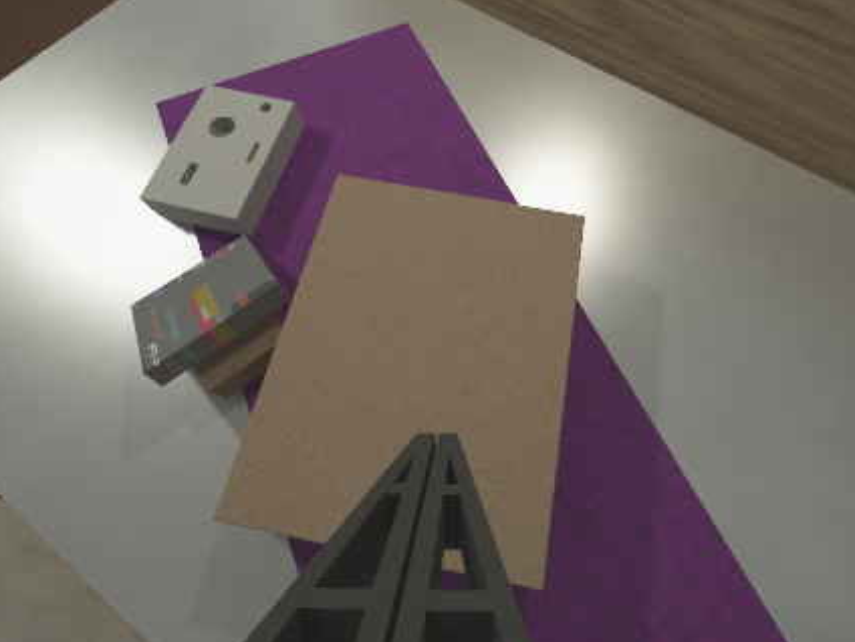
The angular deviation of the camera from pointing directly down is 20 degrees.
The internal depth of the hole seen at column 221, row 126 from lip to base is 1.3 cm.
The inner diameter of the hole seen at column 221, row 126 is 2.4 cm.
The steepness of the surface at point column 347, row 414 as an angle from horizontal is 0 degrees.
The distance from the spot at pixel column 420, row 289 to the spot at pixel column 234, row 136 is 24.3 cm.
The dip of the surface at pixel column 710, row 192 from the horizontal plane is 0 degrees.
